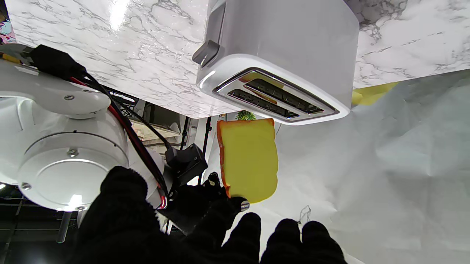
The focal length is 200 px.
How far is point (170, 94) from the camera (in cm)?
79.7
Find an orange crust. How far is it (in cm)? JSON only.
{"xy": [270, 120], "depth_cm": 34.9}
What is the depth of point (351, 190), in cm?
75.8
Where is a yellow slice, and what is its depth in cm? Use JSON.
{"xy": [245, 136], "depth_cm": 32.5}
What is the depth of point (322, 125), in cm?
84.4
